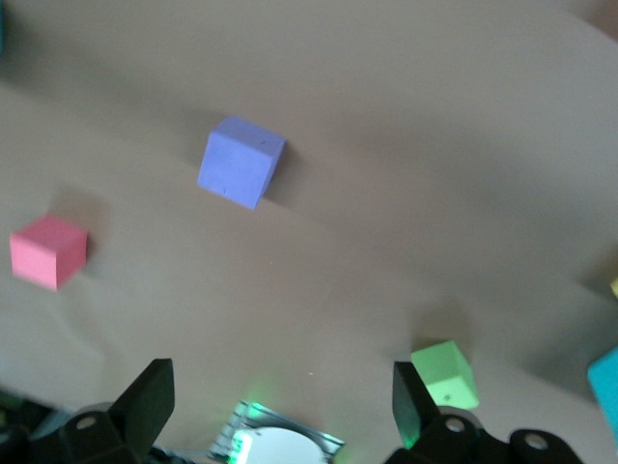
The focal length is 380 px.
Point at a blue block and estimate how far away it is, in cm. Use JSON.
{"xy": [243, 150], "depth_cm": 34.4}
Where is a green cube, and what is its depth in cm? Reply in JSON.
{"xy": [445, 371], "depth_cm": 46.1}
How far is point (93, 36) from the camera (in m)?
0.372
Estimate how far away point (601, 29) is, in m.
0.306
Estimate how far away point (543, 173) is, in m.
0.371
